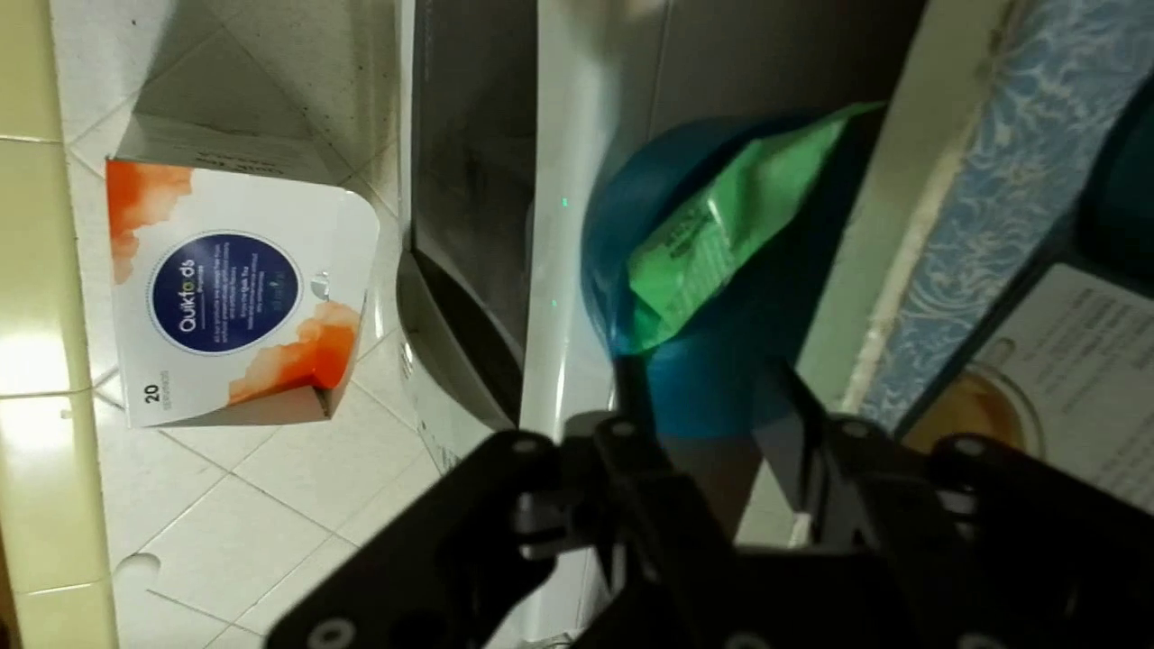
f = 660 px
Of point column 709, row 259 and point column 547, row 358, point column 709, row 259 is higher.
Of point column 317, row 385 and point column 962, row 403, point column 317, row 385 is lower.
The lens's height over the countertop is 45.8 centimetres.
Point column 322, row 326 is 11.0 centimetres above the countertop.
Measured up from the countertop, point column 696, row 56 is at 26.3 centimetres.
